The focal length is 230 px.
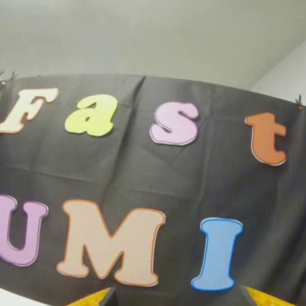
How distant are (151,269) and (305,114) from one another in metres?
1.063

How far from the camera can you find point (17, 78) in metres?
1.059

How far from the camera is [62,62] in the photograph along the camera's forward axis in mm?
1978

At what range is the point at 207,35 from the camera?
151.4 centimetres

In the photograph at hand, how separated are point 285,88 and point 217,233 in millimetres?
1308

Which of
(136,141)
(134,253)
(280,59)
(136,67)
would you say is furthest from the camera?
(136,67)

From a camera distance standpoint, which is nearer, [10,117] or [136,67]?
[10,117]

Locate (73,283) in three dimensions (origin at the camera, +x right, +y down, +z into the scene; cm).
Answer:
(-31.4, 52.6, 68.2)

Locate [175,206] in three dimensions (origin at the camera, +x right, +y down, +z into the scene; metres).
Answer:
(0.081, 0.218, 0.805)

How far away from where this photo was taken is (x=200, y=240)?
75.2 centimetres

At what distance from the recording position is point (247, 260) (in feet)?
2.370

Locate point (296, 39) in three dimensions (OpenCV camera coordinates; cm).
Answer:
(96.0, -99.0, 120.1)

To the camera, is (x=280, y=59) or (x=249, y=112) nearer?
(x=249, y=112)

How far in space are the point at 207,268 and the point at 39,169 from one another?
79.1cm

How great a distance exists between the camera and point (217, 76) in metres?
1.968

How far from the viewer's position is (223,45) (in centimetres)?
157.3

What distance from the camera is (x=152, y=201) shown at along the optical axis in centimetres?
81.3

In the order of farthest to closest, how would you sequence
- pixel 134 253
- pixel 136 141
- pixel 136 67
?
pixel 136 67
pixel 136 141
pixel 134 253

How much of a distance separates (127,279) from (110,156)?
1.734 feet

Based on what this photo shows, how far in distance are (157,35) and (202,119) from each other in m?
1.160

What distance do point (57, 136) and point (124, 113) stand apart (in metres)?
0.307

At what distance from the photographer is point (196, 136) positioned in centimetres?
92.0
